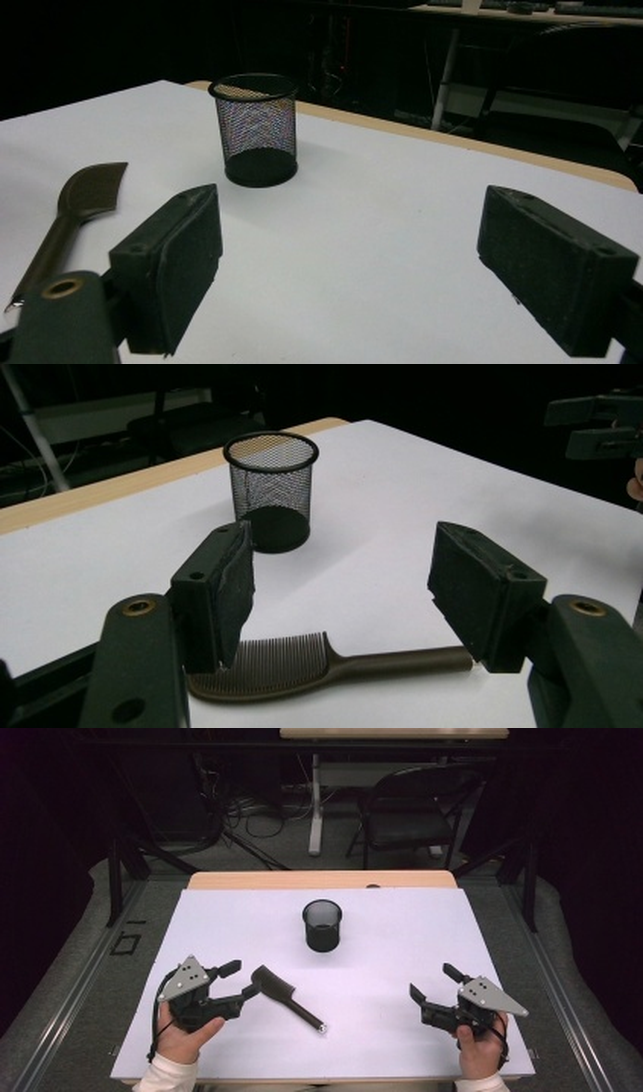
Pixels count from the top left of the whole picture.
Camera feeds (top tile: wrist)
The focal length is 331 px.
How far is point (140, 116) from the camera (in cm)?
51.0
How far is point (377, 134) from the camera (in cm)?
46.8
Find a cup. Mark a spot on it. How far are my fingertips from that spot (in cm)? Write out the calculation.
Where the fingertips would meet: at (347, 201), depth ≈ 11.2 cm
Cup: at (255, 129), depth ≈ 31.4 cm
Ahead = object depth - fingertip depth = 31.4 - 11.2 = 20.2 cm
Right of the fingertips ≈ -7.1 cm
Down from the fingertips ≈ -5.6 cm
Straight-line distance = √(ahead² + right² + down²) = √(20.2² + (-7.1)² + (-5.6)²) = 22.1 cm
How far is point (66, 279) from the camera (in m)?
0.06
